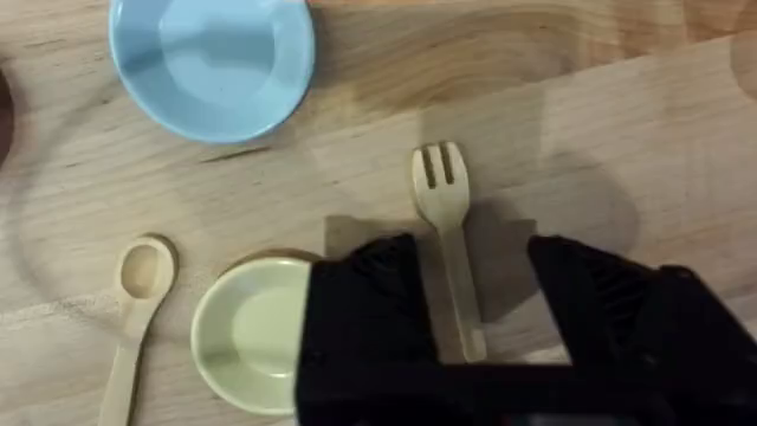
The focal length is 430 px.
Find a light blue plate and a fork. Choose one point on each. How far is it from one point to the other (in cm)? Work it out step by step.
Light blue plate: pixel (214, 57), depth ≈ 17.9 cm
Fork: pixel (440, 173), depth ≈ 20.1 cm
Difference across the image ≈ 10.8 cm
Depth difference = 20.1 − 17.9 = 2.2 cm
Distance = √(difference across the image² + depth difference²) = √(10.8² + 2.2²) = 11.0 cm
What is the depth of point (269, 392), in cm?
20.9
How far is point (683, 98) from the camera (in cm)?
20.8
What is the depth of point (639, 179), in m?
0.21
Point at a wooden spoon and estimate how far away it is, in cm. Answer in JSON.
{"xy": [146, 276], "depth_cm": 19.8}
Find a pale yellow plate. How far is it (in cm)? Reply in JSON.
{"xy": [251, 308], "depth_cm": 20.2}
